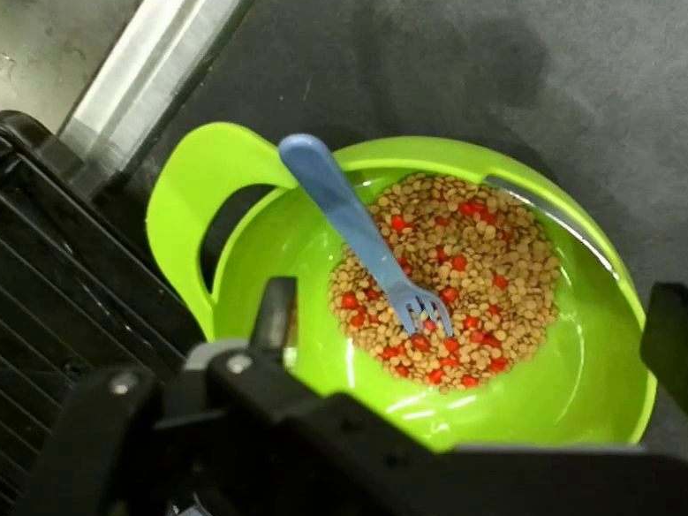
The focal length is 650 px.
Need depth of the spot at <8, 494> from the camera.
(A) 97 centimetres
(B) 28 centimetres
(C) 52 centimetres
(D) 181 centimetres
(C)
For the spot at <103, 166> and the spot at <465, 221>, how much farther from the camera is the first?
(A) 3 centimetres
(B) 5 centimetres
(B)
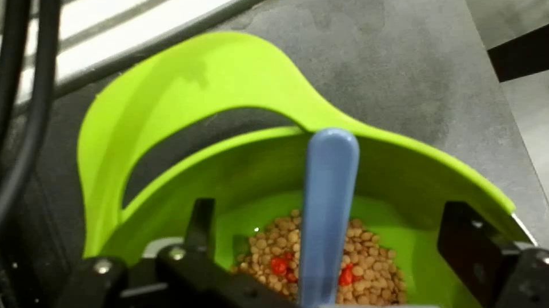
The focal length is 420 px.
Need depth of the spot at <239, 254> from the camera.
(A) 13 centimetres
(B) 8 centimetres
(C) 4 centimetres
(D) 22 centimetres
(D)
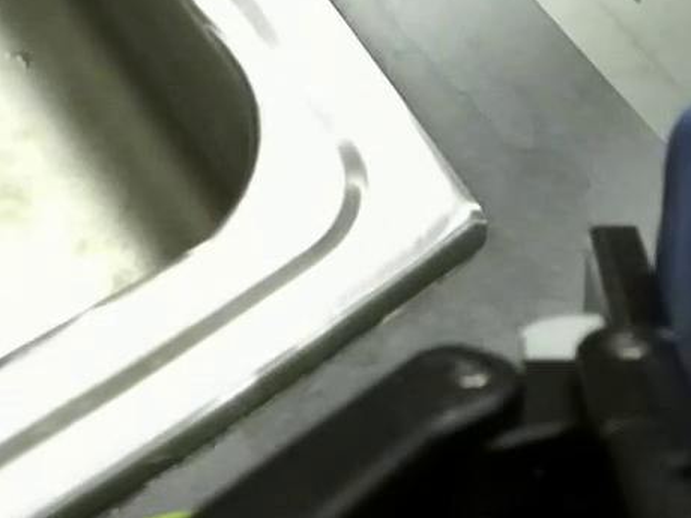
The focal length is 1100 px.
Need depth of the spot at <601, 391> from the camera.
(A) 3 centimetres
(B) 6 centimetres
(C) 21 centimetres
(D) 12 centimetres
(D)
